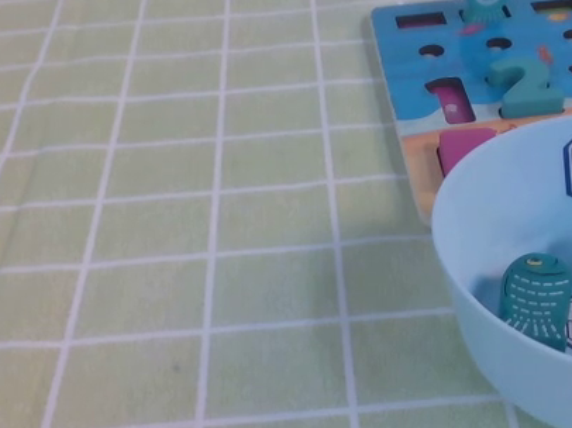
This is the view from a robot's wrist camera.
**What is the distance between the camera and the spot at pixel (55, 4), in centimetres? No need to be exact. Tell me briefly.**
The depth of the spot at pixel (55, 4) is 50 cm.

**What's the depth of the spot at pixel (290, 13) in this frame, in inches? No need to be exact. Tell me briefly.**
Measured from the camera, the spot at pixel (290, 13) is 18 in away.

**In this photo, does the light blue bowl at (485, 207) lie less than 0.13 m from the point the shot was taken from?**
No

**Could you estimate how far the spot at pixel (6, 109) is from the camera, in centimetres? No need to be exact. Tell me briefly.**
The estimated depth of the spot at pixel (6, 109) from the camera is 41 cm.

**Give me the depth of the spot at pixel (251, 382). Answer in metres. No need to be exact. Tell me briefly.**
The depth of the spot at pixel (251, 382) is 0.26 m.

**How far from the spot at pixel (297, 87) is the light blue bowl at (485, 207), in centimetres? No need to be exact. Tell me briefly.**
From the light blue bowl at (485, 207) to the spot at pixel (297, 87) it is 15 cm.

